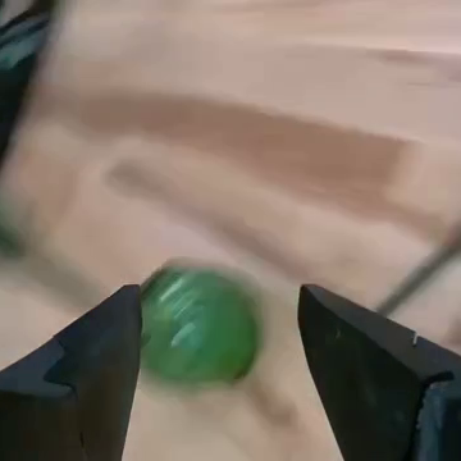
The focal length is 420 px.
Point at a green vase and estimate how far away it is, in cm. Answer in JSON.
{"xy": [200, 324], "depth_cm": 21.3}
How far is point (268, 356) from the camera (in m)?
0.232
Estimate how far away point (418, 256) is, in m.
0.194
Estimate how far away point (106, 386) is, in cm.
7.0
